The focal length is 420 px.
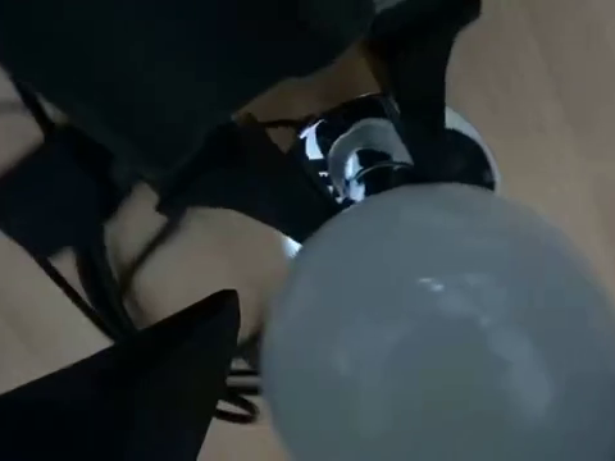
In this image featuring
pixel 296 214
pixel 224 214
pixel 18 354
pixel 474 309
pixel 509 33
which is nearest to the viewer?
pixel 474 309

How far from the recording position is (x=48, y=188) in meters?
0.125

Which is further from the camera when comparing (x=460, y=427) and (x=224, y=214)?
(x=224, y=214)

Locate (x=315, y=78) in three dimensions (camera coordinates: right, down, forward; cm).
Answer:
(0.4, -6.5, 17.8)

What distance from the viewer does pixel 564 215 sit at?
171 mm

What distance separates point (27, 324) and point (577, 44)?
0.293 m

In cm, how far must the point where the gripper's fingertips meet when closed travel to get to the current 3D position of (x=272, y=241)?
10.0

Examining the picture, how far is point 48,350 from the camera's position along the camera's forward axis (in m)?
0.235

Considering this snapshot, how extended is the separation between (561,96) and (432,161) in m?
0.079

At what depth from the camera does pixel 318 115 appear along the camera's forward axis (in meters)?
0.174

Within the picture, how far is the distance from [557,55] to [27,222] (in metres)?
0.195

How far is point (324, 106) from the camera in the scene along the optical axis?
180mm

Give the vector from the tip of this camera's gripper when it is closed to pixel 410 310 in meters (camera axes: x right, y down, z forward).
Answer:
(-0.005, -0.007, -0.046)

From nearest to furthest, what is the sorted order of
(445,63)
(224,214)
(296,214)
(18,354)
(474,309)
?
1. (474,309)
2. (445,63)
3. (296,214)
4. (224,214)
5. (18,354)

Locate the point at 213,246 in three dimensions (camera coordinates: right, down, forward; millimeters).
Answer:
(-44, 8, 204)

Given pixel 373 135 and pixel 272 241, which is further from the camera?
pixel 272 241

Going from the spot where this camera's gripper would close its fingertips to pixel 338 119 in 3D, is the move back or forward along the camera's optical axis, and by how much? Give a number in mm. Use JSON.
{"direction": "forward", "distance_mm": 60}

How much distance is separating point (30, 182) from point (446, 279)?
0.118 metres

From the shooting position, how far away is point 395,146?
0.537 feet

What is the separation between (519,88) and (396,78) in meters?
0.082

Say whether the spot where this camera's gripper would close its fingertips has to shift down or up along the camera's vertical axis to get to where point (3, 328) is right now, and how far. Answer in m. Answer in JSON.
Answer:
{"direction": "down", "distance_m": 0.033}

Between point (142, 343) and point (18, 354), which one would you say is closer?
point (142, 343)

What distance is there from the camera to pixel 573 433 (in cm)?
6.1

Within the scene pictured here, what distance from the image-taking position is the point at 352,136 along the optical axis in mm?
166

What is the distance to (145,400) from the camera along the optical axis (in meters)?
0.068

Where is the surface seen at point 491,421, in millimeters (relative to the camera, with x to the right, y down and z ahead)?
(28, 29, 60)

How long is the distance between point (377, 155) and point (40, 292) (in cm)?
18.7
